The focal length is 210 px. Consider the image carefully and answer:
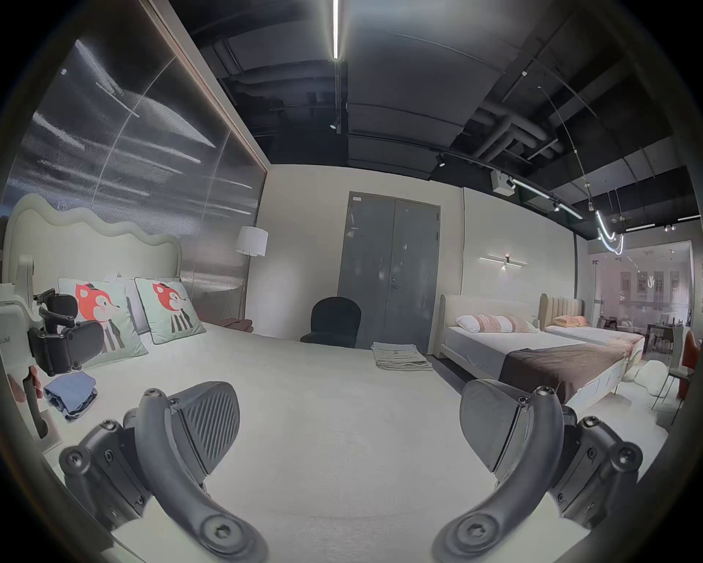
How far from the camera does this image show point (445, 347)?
2594 mm

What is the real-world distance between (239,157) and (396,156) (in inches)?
82.57

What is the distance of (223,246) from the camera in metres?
2.136

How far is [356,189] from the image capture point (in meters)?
2.930

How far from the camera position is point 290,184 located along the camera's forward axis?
290.0 centimetres

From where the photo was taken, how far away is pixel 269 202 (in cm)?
287.8

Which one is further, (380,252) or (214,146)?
(380,252)

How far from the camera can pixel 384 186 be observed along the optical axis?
2.946 meters

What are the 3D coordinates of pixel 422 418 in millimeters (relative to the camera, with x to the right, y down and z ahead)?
(232, 445, 566)

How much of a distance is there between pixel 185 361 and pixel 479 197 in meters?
4.130

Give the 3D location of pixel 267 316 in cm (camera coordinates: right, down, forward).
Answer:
(-120.4, 48.7, 278.6)

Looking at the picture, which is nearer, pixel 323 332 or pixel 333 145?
pixel 323 332

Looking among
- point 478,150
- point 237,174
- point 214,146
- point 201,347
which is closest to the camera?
point 201,347

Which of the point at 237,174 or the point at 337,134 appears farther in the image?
the point at 337,134

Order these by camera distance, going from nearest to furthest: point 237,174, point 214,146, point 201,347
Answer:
point 201,347, point 214,146, point 237,174

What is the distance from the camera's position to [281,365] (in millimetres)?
899

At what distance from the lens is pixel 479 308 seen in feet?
8.879

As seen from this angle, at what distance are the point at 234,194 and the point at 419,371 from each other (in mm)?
2668

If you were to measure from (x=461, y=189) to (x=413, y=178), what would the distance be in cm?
88.5

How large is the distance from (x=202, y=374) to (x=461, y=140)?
4.284 meters

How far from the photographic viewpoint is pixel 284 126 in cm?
295.7

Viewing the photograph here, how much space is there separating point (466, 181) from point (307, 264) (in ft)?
9.921

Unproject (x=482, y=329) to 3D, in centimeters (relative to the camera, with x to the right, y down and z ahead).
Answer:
(167.6, 60.2, 228.9)
